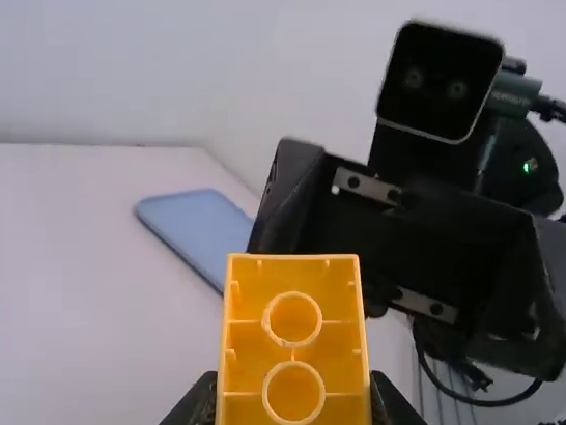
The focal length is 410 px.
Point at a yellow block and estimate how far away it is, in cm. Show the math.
Location: (292, 409)
Edges: (220, 366), (368, 365)
Span in pixels = sqrt((368 - 220)^2 + (366 - 365)^2) = 148 px
True span: about 3.1 cm
Distance = focal length * true span / span in pixels = 410 * 3.1 / 148 = 8.6 cm
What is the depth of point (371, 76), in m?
0.825
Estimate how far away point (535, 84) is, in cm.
16.8
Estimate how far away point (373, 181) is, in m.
0.195
